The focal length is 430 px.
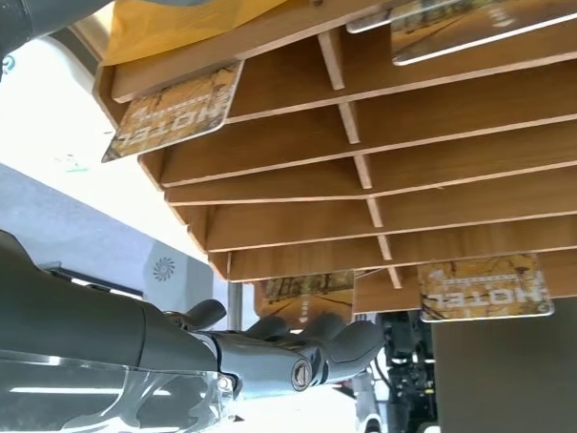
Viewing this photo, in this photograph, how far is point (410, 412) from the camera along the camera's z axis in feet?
7.805

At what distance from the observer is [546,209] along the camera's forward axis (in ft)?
0.661

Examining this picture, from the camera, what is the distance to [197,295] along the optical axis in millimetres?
1700

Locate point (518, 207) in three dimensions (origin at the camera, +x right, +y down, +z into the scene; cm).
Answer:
(10.8, -0.4, 20.6)

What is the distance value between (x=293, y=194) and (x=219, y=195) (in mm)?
39

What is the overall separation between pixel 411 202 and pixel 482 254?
0.149 ft

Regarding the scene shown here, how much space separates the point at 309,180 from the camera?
0.709ft

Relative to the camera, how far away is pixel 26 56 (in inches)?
8.75

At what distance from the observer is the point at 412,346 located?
2436mm

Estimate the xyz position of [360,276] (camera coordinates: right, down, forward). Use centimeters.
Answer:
(4.6, 3.8, 27.3)

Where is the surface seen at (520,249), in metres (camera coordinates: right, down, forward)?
(0.116, 0.017, 0.219)

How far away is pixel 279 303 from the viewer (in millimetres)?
261

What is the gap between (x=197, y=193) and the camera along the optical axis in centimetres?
22.4

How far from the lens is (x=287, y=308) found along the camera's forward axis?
0.256m
